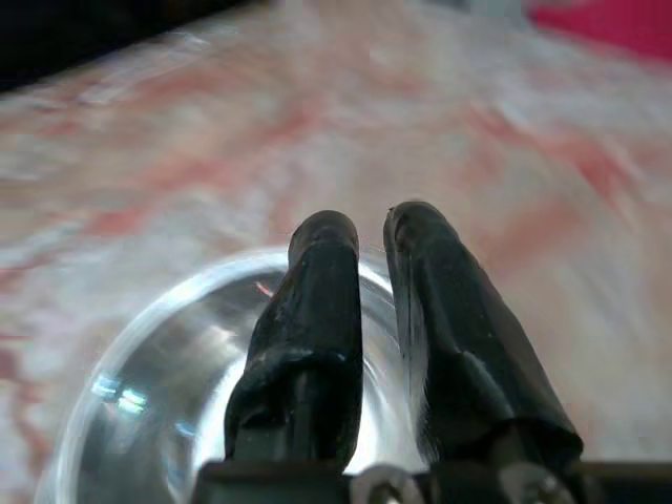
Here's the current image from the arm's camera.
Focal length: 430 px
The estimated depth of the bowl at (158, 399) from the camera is 186 mm.
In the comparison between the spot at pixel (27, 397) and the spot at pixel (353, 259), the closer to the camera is the spot at pixel (353, 259).
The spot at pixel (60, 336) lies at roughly 258 mm from the camera.
